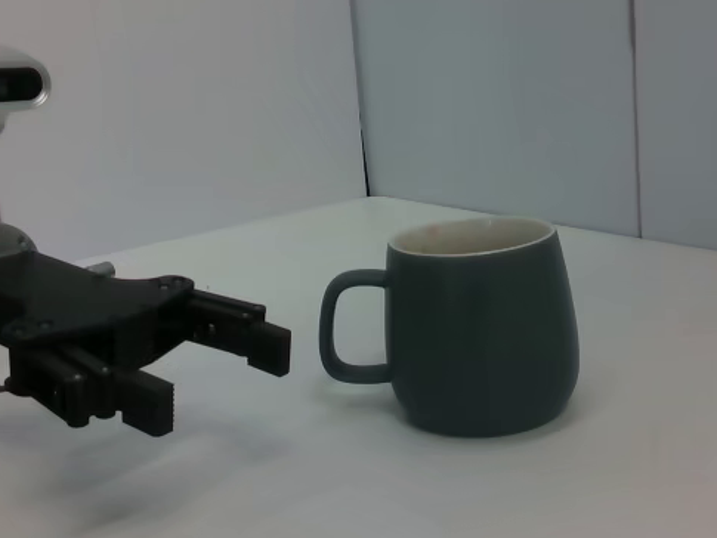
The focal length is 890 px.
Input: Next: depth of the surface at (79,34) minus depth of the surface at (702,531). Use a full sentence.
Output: How much farther the surface at (79,34) is than the surface at (702,531) from the camera: 48.9 centimeters.
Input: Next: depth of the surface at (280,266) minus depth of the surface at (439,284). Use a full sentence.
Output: How much farther the surface at (280,266) is than the surface at (439,284) from the camera: 35.3 centimeters.
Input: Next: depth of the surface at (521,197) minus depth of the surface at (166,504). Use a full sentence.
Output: How much farther the surface at (521,197) is than the surface at (166,504) from the camera: 44.4 centimeters.
